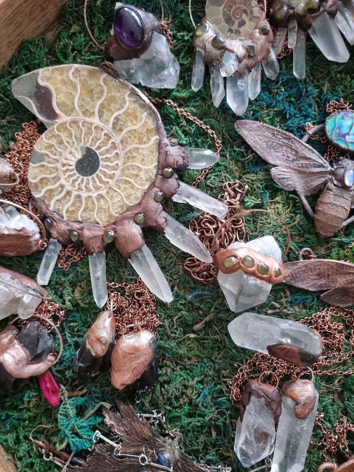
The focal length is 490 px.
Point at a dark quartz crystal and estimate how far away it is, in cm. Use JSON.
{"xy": [35, 341], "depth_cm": 24.8}
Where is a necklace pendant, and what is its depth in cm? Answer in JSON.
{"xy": [276, 338], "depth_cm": 24.6}
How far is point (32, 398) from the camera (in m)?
0.252
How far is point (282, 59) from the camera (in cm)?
27.0
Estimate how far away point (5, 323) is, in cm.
25.7
